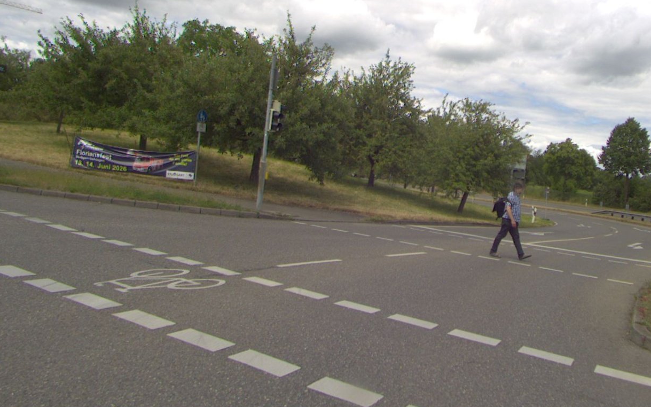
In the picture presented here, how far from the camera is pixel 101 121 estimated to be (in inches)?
924

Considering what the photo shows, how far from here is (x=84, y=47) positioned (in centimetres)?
2388

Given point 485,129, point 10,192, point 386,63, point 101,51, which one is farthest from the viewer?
point 386,63

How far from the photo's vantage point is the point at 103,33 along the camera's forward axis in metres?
24.7

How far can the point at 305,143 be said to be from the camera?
21.1 metres

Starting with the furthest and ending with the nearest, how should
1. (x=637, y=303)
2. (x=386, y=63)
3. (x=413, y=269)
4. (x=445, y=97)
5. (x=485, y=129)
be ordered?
1. (x=445, y=97)
2. (x=386, y=63)
3. (x=485, y=129)
4. (x=413, y=269)
5. (x=637, y=303)

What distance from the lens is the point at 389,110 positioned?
99.5ft

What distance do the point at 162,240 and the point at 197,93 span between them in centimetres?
1110

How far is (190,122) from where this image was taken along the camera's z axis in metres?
20.5

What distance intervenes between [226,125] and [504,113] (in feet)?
55.8

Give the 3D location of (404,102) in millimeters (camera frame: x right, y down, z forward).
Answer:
(4968, -6079, 32508)

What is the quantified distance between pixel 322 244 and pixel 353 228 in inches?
176

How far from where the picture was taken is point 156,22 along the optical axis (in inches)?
1075

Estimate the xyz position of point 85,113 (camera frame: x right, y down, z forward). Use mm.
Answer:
(-10598, -3912, 25258)

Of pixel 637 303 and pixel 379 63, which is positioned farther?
pixel 379 63

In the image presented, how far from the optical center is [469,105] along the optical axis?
91.4 ft

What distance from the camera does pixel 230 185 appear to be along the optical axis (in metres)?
21.4

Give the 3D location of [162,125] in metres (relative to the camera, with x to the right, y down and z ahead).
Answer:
(-5.83, -2.75, 20.14)

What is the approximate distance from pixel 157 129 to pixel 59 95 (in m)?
8.49

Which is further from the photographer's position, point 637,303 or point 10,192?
point 10,192

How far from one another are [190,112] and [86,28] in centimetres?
946

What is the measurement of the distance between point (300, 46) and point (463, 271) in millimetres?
14993

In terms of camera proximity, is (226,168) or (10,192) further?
(226,168)
